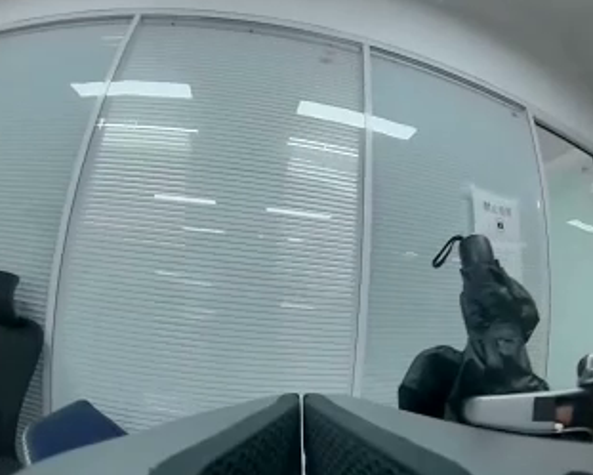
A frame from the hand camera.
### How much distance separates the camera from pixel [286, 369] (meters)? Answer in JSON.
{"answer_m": 0.880}

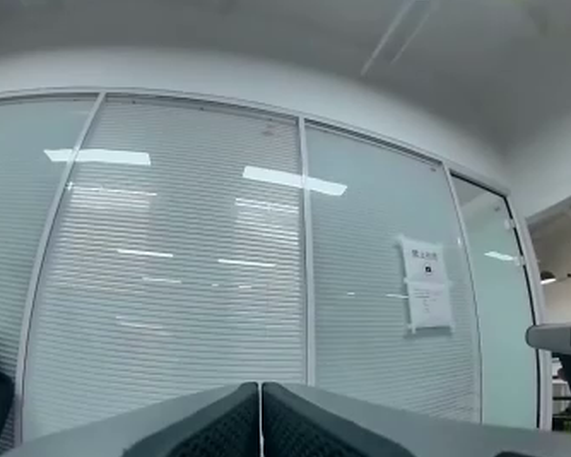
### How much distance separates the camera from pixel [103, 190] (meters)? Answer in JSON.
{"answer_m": 0.891}

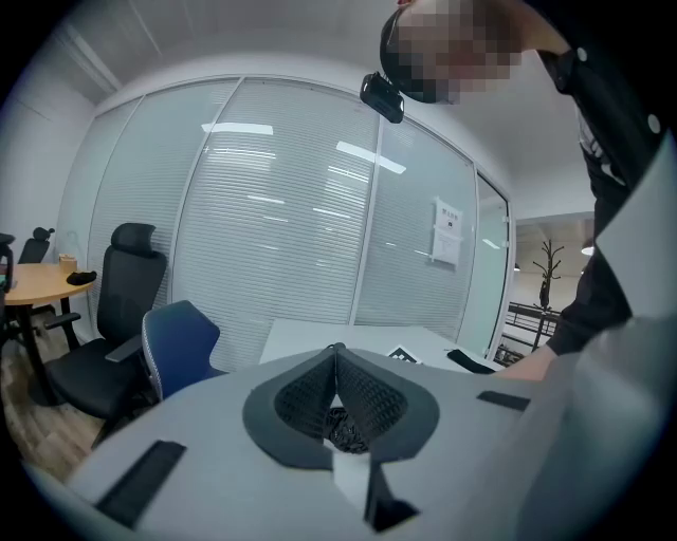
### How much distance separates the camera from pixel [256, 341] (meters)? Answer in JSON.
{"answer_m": 0.806}

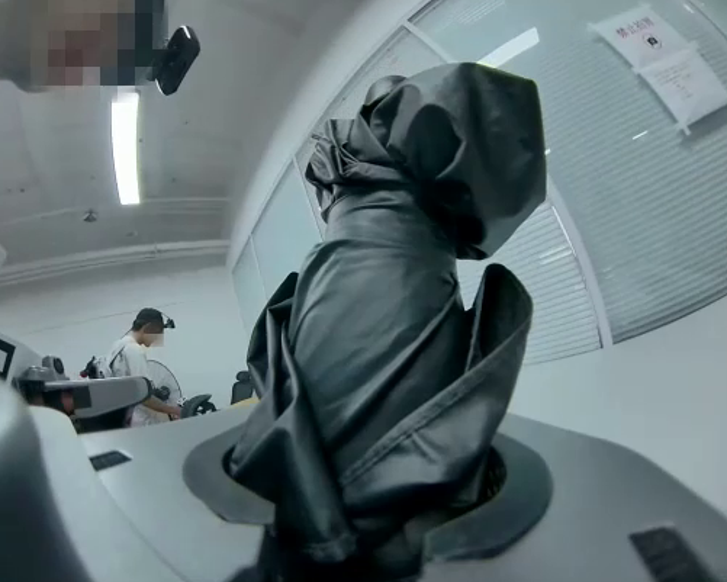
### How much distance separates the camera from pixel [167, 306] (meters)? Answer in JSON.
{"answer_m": 2.267}

